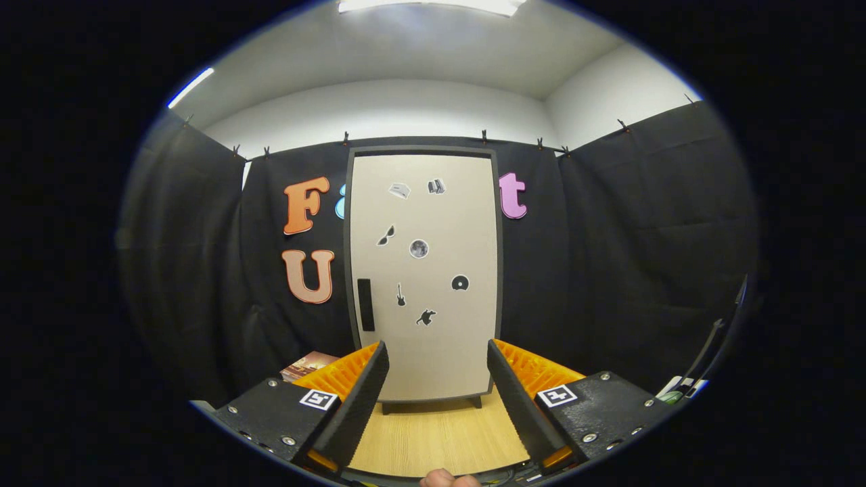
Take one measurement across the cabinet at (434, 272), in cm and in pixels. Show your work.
Physical size: about 27.3 cm
Endpoints: (349, 275), (502, 271)
Apparent size = sqrt((502 - 349)^2 + (275 - 271)^2) = 153 px
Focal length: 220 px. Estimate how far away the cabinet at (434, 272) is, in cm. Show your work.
Depth = focal length * physical size / apparent size = 220 * 27.3 / 153 = 39.3 cm
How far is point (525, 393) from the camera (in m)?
0.075
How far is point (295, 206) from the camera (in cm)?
76.0
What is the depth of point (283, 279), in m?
0.763
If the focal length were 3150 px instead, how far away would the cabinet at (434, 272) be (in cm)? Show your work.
Depth = focal length * physical size / apparent size = 3150 * 27.3 / 153 = 562.1 cm
